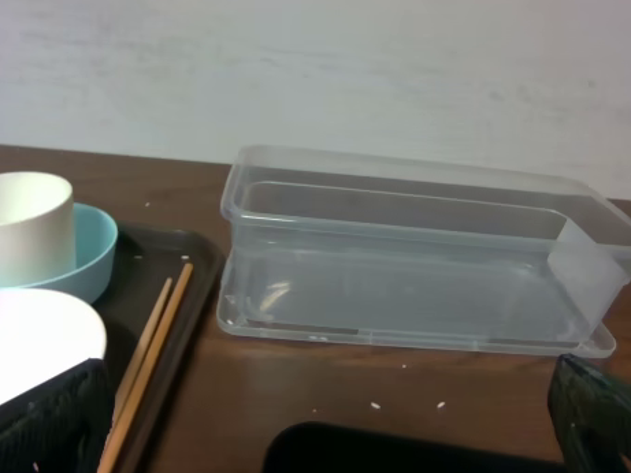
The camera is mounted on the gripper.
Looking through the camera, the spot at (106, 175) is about 0.536 meters away.
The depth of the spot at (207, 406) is 0.282 meters.
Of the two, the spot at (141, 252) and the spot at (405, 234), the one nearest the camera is the spot at (405, 234).
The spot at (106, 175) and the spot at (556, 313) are 0.501 meters apart.
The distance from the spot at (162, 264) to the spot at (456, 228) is 0.269 meters.
